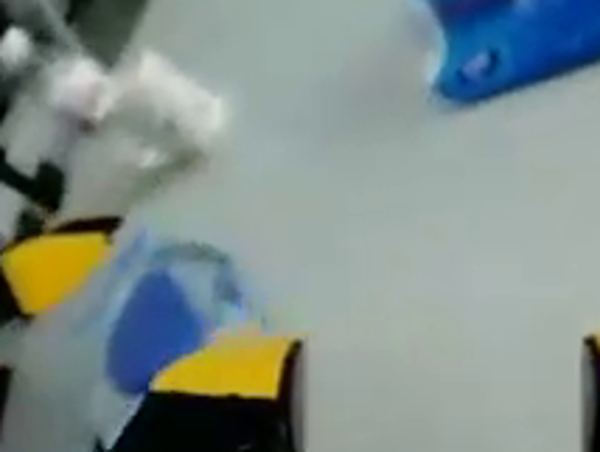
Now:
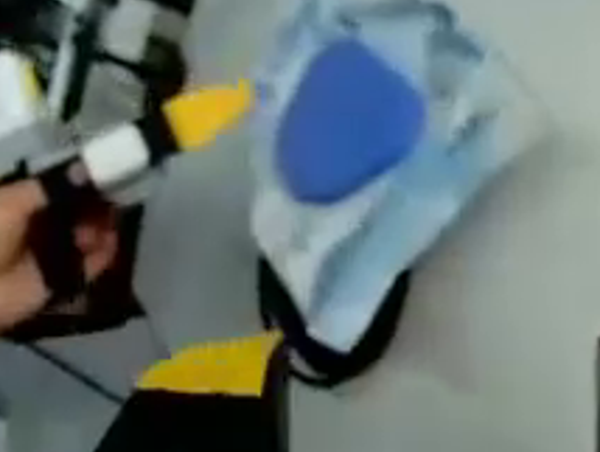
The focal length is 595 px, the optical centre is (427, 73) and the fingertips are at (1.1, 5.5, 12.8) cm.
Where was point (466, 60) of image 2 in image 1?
[233, 305]
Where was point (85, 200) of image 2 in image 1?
out of view
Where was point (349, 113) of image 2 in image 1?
[158, 332]
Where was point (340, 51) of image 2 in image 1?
[155, 281]
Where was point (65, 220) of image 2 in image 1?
out of view
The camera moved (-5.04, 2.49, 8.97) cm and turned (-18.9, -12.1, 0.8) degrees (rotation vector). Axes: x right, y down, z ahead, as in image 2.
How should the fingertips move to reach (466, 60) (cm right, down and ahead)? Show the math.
In image 1: (233, 305)
Lens distortion: too large to triangulate
Estimated depth ≈ 23.7 cm
Right of the camera = (x − centre x) × depth / focal length = (466 − 427) × 23.7 / 595 = 1.6 cm
Down from the camera = (y − centre y) × depth / focal length = (60 − 73) × 23.7 / 595 = -0.5 cm
From the fingertips = (right, down, depth) − fingertips = (1.6, -0.5, 23.7) − (1.1, 5.5, 12.8) = (0.5, -6.0, 10.9) cm
Between the fingers? no
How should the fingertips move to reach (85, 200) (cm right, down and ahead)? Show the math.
In image 1: out of view, so can't triangulate
Estimated depth ≈ 29.0 cm
Right of the camera ≈ -19.3 cm
Down from the camera ≈ 7.2 cm
From the fingertips = (right, down, depth) − fingertips = (-19.3, 7.2, 29.0) − (1.1, 5.5, 12.8) = (-20.4, 1.7, 16.2) cm
Between the fingers? no
